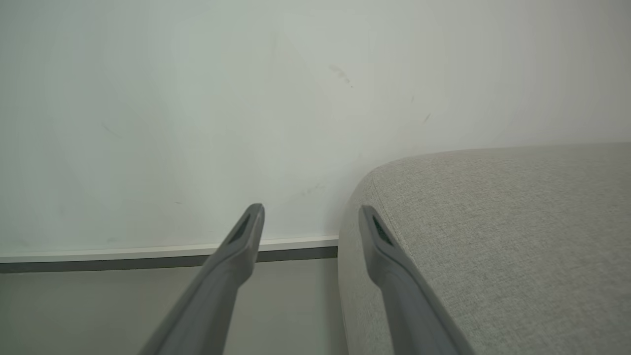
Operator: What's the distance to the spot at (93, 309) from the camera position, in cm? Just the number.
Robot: 50.7
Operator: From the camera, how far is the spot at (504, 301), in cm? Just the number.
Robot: 14.5
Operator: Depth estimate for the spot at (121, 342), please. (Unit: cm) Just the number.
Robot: 45.0
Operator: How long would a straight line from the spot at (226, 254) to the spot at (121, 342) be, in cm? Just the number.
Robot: 57.1
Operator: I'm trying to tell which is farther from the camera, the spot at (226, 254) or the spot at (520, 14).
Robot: spot at (520, 14)
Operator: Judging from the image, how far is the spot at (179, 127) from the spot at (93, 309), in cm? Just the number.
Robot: 45.0
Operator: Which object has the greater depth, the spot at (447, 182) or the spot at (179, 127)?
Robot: spot at (179, 127)
